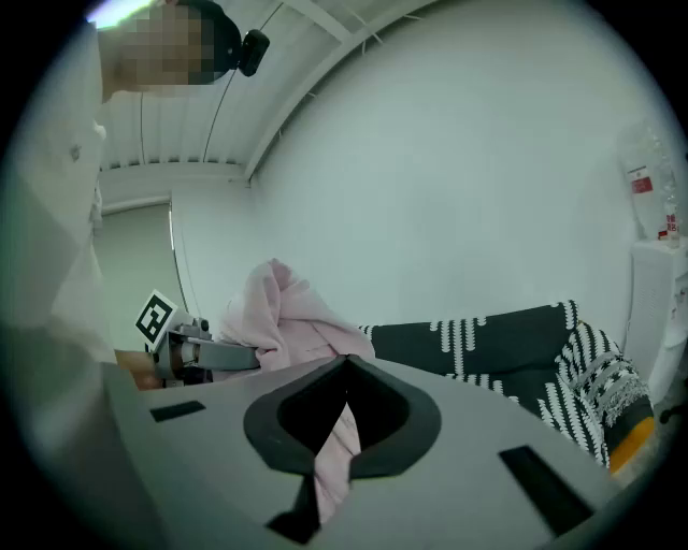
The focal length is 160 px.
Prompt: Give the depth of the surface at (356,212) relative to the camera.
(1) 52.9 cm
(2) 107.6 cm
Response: 2

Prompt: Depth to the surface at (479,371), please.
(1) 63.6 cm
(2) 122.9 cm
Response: 1

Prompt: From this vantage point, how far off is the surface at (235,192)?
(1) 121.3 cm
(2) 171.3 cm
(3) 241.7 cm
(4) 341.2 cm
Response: 2

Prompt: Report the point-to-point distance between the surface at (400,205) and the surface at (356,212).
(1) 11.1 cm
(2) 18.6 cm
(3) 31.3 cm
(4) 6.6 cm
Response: 3

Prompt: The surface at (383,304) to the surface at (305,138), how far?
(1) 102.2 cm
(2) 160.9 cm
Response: 2

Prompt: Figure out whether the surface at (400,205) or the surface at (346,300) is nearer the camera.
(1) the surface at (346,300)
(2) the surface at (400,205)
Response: 2

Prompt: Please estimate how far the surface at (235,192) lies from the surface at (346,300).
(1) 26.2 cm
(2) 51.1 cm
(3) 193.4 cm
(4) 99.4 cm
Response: 3

